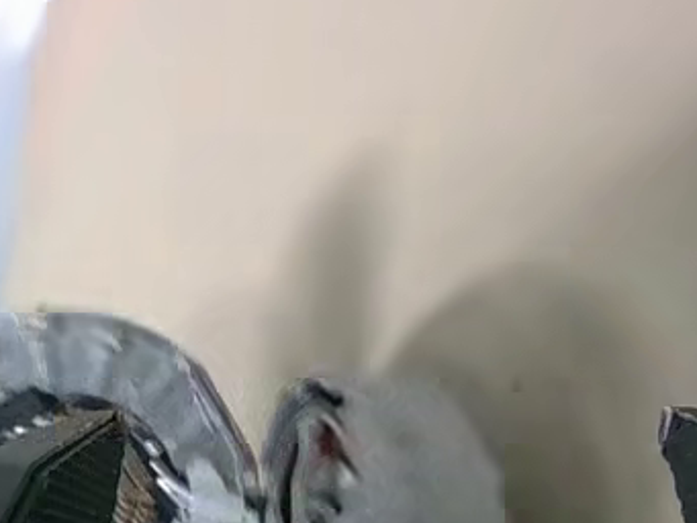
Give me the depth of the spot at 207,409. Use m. The depth is 0.174 meters.
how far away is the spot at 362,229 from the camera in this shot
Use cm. It's roughly 22.4 centimeters from the lens.
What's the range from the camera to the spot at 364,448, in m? Around 0.140 meters.
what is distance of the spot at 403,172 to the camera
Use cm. Depth: 21.3 centimeters.
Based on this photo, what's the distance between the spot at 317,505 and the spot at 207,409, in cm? 3.9 centimeters
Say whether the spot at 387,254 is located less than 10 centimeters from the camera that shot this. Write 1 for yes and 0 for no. 0
